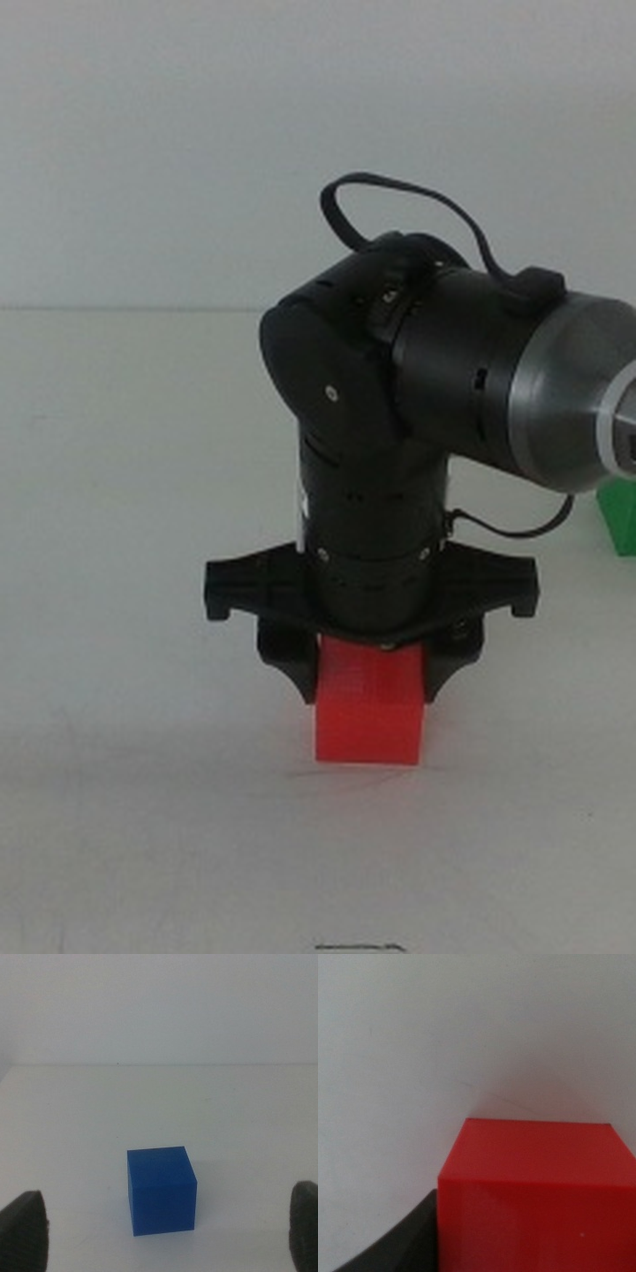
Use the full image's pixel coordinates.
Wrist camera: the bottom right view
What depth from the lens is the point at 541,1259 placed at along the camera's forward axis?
0.093 meters

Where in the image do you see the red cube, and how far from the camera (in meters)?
[546,1192], 0.089 meters

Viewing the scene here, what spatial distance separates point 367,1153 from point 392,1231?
0.199ft

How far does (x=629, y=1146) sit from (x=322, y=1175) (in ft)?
0.366

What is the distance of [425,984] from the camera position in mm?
128

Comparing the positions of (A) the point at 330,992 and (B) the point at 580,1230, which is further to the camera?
(A) the point at 330,992

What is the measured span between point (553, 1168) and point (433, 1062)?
0.059m

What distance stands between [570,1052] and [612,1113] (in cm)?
2.6

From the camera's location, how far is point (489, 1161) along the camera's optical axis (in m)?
0.100

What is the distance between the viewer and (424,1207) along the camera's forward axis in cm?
10.3

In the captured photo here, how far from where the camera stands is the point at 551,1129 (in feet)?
0.419

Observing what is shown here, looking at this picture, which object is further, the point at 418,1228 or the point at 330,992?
the point at 330,992

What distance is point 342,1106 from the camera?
14.3 centimetres

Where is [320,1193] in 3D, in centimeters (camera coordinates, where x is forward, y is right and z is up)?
(15.5, -5.7, -3.0)

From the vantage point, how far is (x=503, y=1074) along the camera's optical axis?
134 millimetres

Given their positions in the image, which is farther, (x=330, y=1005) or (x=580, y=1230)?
(x=330, y=1005)

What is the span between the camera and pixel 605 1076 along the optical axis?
0.131m

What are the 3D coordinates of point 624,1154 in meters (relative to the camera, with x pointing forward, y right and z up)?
(0.108, 0.041, -0.012)
